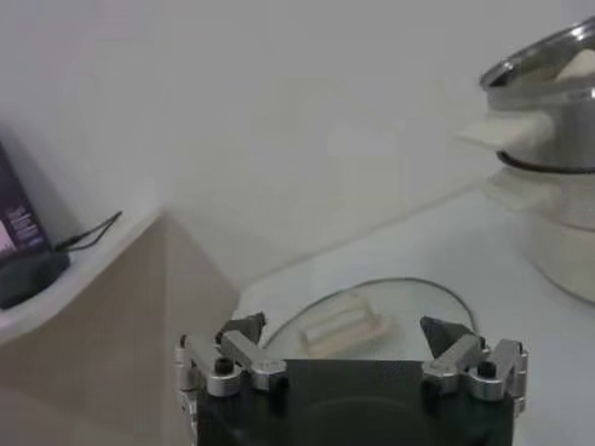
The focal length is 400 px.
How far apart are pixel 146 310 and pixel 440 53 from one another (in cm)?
70.5

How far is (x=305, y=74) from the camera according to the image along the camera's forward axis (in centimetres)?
64.0

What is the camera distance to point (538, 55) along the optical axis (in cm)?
41.6

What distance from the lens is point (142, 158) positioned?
70.0cm

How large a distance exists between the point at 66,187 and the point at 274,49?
43.3cm

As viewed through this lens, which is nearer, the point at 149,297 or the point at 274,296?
the point at 274,296

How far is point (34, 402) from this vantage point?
87.3 centimetres

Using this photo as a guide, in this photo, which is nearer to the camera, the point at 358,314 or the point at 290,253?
the point at 358,314

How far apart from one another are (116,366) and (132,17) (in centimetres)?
65.2

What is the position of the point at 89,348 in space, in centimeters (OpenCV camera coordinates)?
(-41.6, 25.1, 82.7)

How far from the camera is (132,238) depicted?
23.64 inches

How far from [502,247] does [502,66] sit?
0.730ft

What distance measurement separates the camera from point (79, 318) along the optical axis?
2.642ft

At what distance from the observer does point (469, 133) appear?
337 millimetres

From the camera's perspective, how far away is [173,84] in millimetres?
656

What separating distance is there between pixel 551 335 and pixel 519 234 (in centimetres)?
19.0

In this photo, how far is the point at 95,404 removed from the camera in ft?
2.853

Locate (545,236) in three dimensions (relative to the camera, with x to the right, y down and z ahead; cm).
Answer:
(23.8, 1.3, 36.2)

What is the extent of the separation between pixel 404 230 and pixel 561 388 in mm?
380

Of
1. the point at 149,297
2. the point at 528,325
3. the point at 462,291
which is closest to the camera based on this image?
the point at 528,325

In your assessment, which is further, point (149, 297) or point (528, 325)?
point (149, 297)

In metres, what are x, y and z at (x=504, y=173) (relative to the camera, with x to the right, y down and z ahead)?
(0.197, -0.046, 0.362)

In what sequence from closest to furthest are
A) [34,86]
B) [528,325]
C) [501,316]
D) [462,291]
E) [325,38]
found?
1. [528,325]
2. [501,316]
3. [462,291]
4. [325,38]
5. [34,86]
